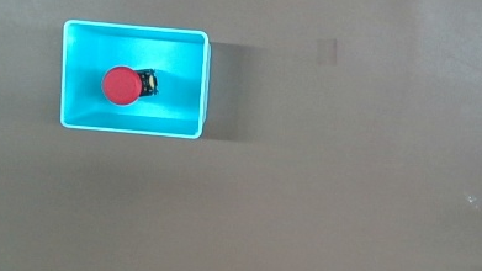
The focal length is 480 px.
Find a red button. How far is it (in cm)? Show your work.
Location: (122, 85)
Edge pixels: (102, 85), (142, 85)
Apparent span = 142 − 102 = 40 px
Physical span ≈ 3.9 cm
Depth = focal length × physical span / apparent span = 480 × 3.9 / 40 = 46.8 cm
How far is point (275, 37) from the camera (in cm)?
54.6
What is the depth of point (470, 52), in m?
0.55
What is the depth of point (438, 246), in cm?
57.4
